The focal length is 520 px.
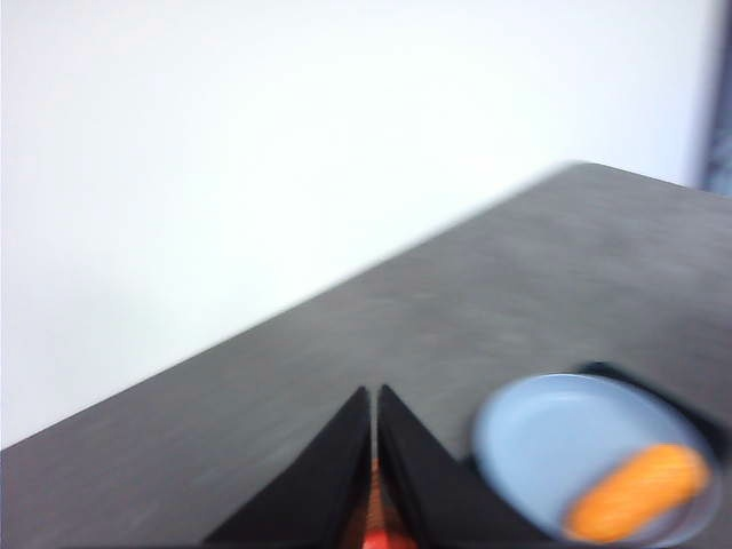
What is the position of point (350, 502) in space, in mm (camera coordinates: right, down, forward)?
(-4, 40, 91)

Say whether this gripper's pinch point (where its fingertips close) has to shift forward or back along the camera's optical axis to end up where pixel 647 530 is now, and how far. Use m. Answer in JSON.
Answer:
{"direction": "forward", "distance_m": 0.331}

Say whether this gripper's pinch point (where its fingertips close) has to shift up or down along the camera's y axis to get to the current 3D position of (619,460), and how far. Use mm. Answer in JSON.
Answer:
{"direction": "down", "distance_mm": 158}

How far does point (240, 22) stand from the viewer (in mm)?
606

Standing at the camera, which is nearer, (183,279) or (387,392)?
(387,392)

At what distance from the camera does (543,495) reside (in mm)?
505

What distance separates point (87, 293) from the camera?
24.12 inches

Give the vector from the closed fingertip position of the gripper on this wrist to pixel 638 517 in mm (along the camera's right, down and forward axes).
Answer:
(225, 178, 324)

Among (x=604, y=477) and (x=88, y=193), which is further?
(x=88, y=193)

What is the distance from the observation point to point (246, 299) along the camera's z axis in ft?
2.483

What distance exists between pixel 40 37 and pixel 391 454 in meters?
0.576

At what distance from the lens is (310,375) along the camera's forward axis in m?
0.680

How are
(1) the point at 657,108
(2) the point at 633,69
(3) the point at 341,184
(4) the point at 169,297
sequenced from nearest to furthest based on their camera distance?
1. (4) the point at 169,297
2. (3) the point at 341,184
3. (2) the point at 633,69
4. (1) the point at 657,108

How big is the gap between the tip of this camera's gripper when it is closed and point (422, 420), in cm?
49.9

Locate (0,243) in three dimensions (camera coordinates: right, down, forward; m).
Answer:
(-0.387, -0.033, 0.539)

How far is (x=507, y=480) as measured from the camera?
1.705 ft

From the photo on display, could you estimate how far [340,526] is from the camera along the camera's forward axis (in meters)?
0.081

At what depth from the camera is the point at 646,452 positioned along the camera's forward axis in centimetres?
49.4

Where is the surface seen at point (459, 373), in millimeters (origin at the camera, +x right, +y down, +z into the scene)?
(107, 124, 657)

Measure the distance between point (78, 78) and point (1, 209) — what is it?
0.155m

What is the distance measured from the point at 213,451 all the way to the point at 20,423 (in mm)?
247

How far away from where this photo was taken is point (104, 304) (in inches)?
24.84

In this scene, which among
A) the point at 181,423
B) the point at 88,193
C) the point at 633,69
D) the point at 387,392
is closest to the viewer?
the point at 387,392

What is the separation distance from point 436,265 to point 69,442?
570mm

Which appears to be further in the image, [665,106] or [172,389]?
[665,106]

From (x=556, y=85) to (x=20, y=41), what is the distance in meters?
0.854
